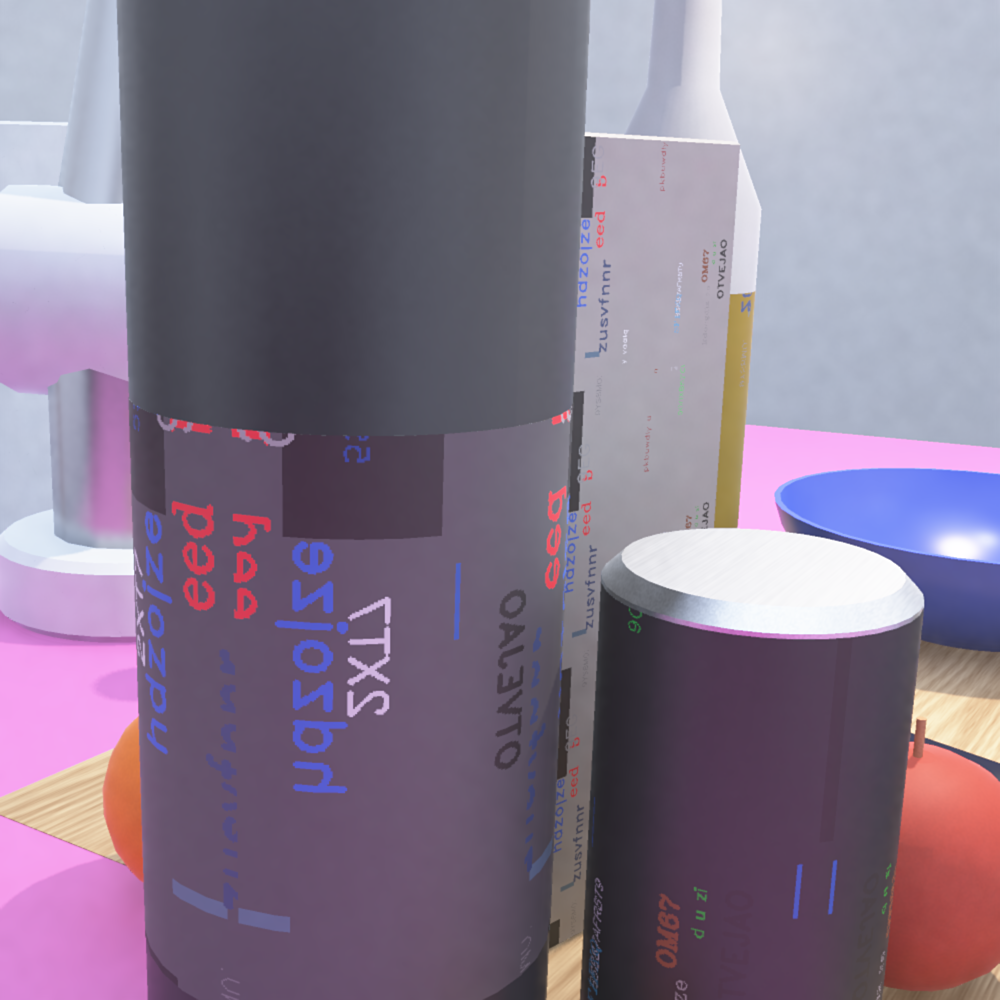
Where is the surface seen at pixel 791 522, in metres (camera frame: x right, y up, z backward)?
(0.131, -0.010, -0.623)

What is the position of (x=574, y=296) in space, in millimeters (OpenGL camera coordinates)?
(14, 39, -266)

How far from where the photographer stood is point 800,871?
0.884ft

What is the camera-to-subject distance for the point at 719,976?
275mm

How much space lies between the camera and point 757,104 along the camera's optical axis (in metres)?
2.838

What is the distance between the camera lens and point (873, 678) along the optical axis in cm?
26.5

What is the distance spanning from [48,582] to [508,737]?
0.370 metres

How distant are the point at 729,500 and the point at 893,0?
2440 millimetres

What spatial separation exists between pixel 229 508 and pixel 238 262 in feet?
0.141

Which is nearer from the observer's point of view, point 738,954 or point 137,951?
point 738,954

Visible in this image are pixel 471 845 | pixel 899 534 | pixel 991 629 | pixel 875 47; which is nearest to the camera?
pixel 471 845

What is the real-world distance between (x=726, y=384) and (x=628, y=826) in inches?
14.19

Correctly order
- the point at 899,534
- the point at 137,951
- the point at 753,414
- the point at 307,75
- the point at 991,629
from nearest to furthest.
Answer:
the point at 307,75
the point at 137,951
the point at 991,629
the point at 899,534
the point at 753,414

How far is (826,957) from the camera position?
0.276 metres

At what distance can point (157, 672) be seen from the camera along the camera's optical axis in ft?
0.868

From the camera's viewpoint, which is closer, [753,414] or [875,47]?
[875,47]

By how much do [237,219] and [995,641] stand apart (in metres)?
0.450

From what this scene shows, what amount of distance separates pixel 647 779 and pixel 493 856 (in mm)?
34

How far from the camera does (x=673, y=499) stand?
36.7 centimetres

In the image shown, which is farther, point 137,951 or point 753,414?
point 753,414

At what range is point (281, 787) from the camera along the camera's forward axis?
253 mm

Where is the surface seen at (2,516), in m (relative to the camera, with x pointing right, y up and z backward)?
(-0.777, -0.026, -2.170)

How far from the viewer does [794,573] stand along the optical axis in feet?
0.927
